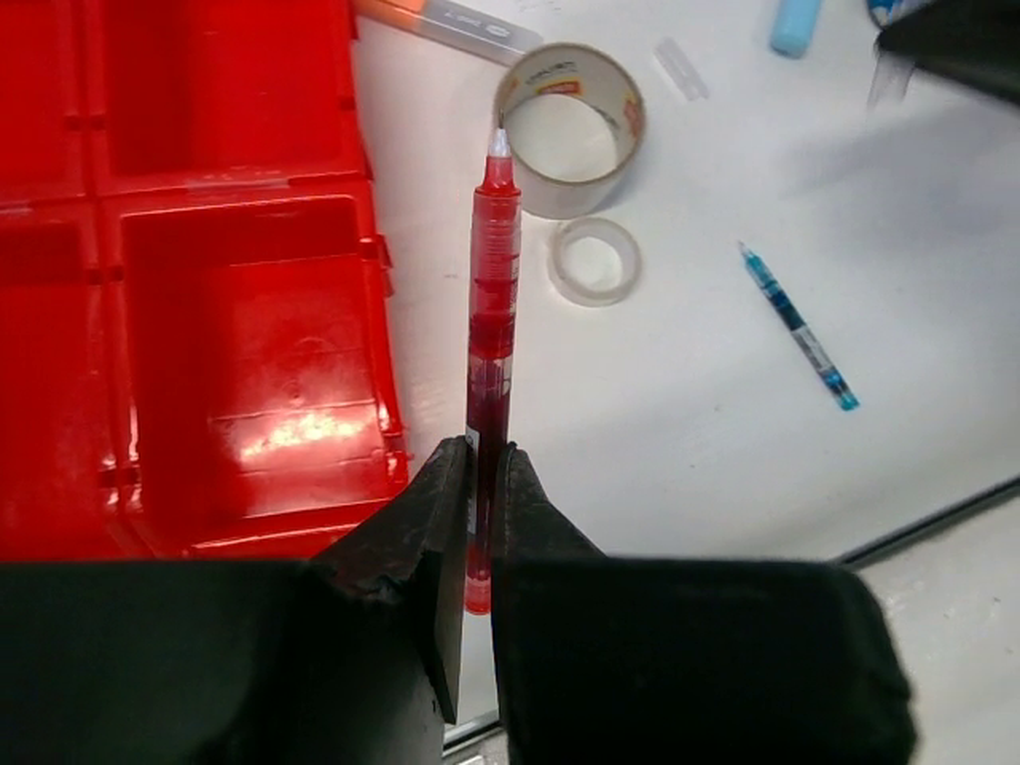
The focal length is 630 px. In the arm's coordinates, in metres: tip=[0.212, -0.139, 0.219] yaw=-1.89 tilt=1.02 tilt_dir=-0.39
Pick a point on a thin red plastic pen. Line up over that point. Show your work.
Thin red plastic pen: at (498, 198)
Going straight down, the gripper lands at: (458, 467)
Gap right in the picture ~ -0.001 m
Gap up in the picture ~ 0.046 m
Picture right, in the arm's axes = (cos(yaw), sin(yaw)) = (cos(-1.89), sin(-1.89)) = (-0.314, -0.949)
Picture up, in the arm's axes = (-sin(yaw), cos(yaw)) = (0.949, -0.314)
Move = gap right * picture right + gap up * picture up = -0.001 * (-0.314, -0.949) + 0.046 * (0.949, -0.314) = (0.044, -0.013) m
Goal = tip + move = (0.212, -0.139) + (0.044, -0.013) = (0.256, -0.152) m
Distance to move = sqrt(0.044**2 + (-0.013)**2) = 0.046 m
Lined up to begin with (within 0.02 m)? 0.046 >= 0.02, so no
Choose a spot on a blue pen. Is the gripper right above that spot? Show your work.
Blue pen: at (762, 278)
Going straight down, the gripper lands at: (458, 467)
Gap right in the picture ~ 0.184 m
Gap up in the picture ~ 0.117 m
Picture right, in the arm's axes = (cos(yaw), sin(yaw)) = (cos(-1.89), sin(-1.89)) = (-0.314, -0.949)
Picture up, in the arm's axes = (-sin(yaw), cos(yaw)) = (0.949, -0.314)
Move = gap right * picture right + gap up * picture up = 0.184 * (-0.314, -0.949) + 0.117 * (0.949, -0.314) = (0.053, -0.211) m
Goal = tip + move = (0.212, -0.139) + (0.053, -0.211) = (0.265, -0.350) m
Distance to move = sqrt(0.053**2 + (-0.211)**2) = 0.218 m
Lined up (within 0.02 m)? 0.218 >= 0.02, so no
